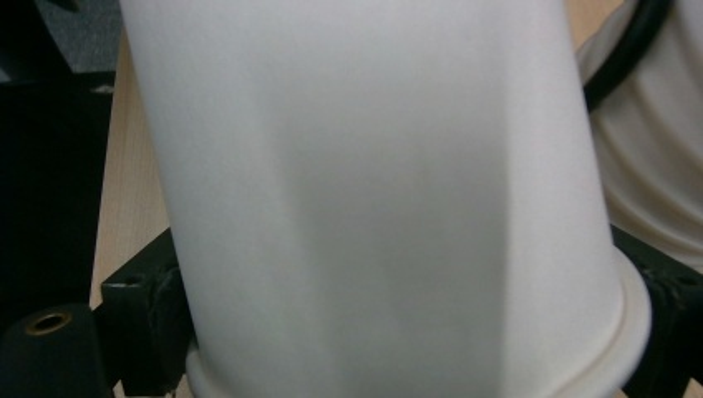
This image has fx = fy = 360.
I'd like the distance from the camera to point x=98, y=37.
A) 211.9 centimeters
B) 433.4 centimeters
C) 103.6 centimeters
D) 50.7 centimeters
C
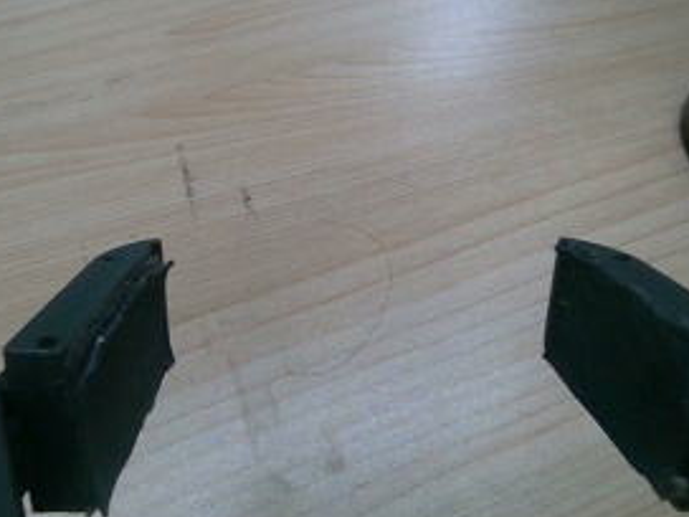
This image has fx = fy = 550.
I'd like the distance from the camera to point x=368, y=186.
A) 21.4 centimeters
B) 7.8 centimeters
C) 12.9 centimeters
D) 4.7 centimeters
A
